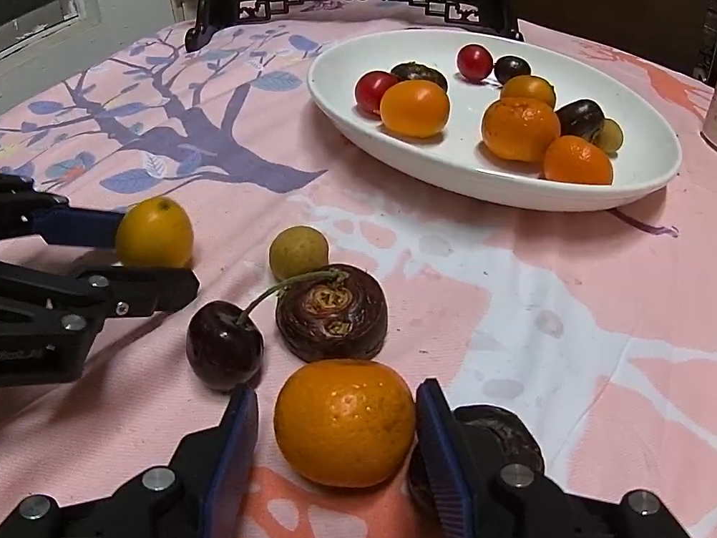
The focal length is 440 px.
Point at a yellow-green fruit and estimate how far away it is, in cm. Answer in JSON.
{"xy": [300, 250], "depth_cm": 17.3}
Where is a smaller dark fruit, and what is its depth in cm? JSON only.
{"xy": [224, 347], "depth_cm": 13.8}
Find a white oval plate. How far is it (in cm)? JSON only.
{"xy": [454, 163], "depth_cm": 17.9}
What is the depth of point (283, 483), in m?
0.13
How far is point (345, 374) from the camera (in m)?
0.12
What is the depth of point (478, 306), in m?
0.17
